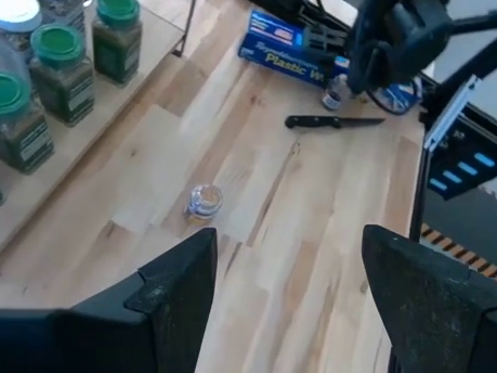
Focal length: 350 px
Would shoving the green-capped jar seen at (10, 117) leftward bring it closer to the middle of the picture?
No
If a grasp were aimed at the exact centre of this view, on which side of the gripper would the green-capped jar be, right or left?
Left
